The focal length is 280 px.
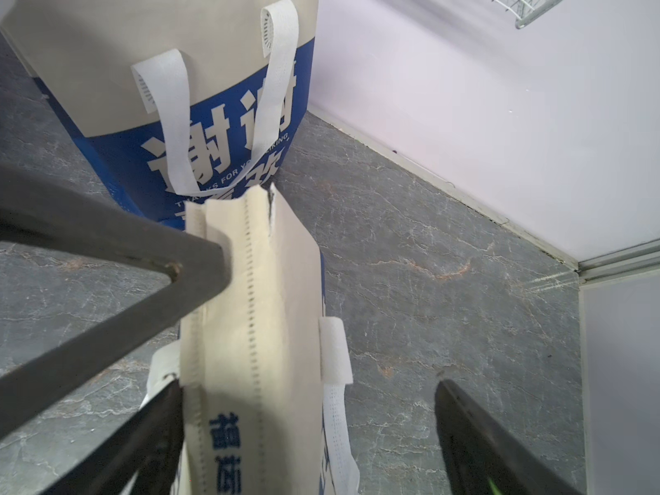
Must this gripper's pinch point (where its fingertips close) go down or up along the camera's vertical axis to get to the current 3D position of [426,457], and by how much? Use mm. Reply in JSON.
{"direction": "down", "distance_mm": 183}

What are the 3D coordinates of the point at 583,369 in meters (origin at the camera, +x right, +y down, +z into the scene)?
(0.395, 0.178, 0.471)

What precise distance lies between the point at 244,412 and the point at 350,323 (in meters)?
0.29

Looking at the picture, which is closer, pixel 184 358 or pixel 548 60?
pixel 184 358

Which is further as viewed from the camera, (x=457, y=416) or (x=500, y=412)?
(x=500, y=412)

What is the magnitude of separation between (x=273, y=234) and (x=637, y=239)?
2.066 ft

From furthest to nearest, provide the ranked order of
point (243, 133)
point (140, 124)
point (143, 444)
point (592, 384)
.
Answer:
point (592, 384) → point (243, 133) → point (140, 124) → point (143, 444)

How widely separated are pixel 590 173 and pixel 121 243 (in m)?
0.56

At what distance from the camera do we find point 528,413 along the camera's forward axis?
1.345ft

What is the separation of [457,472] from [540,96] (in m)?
0.44

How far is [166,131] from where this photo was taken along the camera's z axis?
0.17 meters

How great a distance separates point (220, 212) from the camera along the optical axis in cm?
10.1

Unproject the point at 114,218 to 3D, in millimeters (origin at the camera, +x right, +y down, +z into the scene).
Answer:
(-55, -7, 66)

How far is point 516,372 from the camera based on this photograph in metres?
0.43

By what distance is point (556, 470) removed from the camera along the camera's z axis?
1.296ft

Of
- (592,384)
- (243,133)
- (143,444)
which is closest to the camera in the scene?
(143,444)

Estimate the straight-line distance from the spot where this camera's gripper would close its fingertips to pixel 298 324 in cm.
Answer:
2.4

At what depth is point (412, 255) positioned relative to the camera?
0.43 m

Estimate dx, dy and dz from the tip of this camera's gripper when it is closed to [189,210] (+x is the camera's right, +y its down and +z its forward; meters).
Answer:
(-0.048, -0.062, 0.007)

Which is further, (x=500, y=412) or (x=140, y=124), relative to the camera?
(x=500, y=412)

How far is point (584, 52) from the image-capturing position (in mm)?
322

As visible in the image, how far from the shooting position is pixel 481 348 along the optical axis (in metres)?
0.42

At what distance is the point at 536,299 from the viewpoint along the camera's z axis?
48.8cm

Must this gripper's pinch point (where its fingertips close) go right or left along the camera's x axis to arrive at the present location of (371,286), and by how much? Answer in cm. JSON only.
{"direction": "right", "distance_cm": 6.4}

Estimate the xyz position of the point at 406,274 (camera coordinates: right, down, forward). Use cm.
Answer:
(11.2, 3.6, 42.1)

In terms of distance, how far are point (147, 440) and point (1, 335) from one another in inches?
12.57

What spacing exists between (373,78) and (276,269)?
0.42 meters
